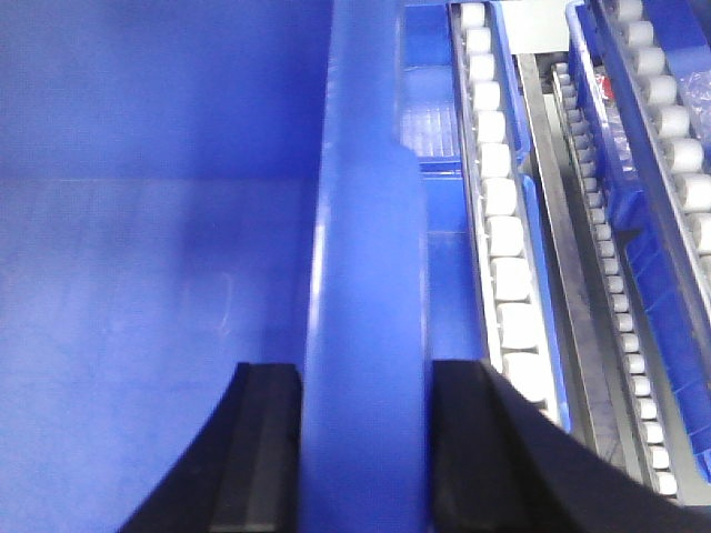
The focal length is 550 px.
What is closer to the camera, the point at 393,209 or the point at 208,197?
the point at 393,209

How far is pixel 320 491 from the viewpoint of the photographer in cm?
8.6

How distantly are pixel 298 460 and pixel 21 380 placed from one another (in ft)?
0.80

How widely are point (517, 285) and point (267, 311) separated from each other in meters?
0.19

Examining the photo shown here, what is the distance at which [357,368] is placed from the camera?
0.09 meters

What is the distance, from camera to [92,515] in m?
0.25

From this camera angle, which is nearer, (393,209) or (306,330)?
(393,209)

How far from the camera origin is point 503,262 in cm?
39.2

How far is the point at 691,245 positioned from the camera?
0.38 meters

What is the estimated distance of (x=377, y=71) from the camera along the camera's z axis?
12.4cm

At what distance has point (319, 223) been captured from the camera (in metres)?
0.10

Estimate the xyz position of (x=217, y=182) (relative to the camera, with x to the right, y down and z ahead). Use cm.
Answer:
(-7.8, -3.7, 31.2)

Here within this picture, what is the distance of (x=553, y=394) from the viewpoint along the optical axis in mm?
352

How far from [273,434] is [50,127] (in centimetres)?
24.7

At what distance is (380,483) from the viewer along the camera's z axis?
0.09 m

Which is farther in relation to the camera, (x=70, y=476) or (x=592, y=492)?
(x=70, y=476)

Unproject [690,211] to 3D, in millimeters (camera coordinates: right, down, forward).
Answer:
(240, -27, 396)

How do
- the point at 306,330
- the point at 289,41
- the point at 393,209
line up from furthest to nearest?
the point at 306,330, the point at 289,41, the point at 393,209

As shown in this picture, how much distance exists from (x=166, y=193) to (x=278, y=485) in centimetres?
25.9

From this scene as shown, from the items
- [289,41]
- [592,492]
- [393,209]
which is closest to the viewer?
[592,492]

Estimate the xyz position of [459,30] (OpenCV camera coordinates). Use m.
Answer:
(0.097, -0.203, 0.513)

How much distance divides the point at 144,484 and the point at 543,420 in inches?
8.63

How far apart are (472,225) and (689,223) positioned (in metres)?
0.15
